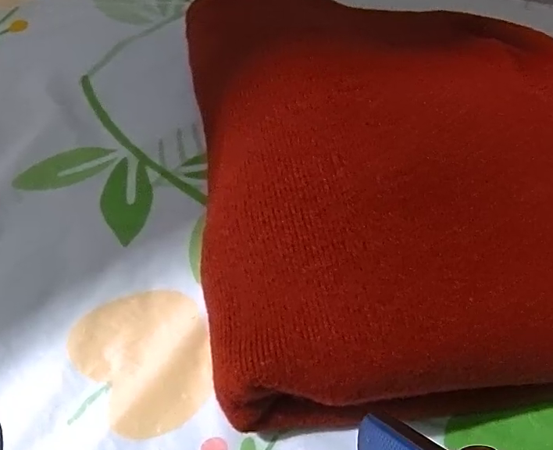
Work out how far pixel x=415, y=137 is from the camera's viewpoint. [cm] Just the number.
23.4
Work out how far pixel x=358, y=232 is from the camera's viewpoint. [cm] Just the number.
20.2
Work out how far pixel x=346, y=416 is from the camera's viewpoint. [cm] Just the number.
21.1
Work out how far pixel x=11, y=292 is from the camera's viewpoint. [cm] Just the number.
24.1
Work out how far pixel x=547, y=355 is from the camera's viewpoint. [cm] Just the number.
19.6
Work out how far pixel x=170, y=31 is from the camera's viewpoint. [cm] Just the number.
37.5
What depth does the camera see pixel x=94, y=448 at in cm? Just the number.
20.0
